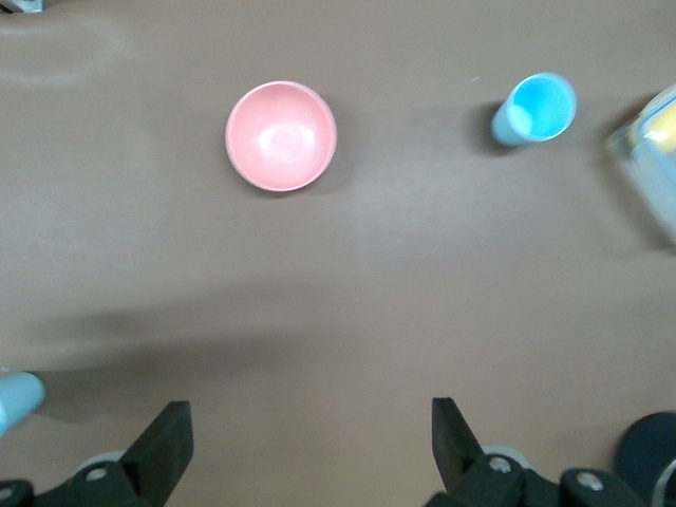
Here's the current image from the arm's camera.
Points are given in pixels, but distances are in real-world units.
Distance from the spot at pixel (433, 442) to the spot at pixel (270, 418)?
47.9 centimeters
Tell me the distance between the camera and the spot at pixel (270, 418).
57.8 centimeters
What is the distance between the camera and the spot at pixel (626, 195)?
55.5 centimeters
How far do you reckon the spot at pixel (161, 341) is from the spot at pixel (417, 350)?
36.0 centimeters
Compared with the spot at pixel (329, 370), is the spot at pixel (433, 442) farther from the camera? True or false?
false
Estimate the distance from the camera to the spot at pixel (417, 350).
57.0 centimeters
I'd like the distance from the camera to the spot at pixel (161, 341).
57.2 centimeters
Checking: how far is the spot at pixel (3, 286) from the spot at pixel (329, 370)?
47.0 centimeters
